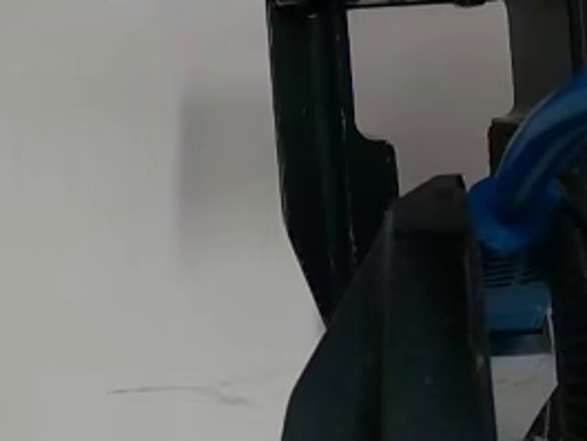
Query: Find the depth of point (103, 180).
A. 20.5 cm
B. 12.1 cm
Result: A
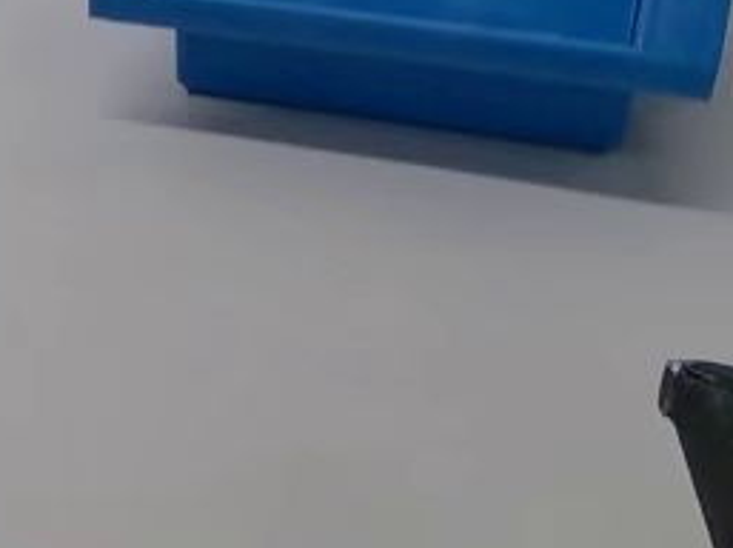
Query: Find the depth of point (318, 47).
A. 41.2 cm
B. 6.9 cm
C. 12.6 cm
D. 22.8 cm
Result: D
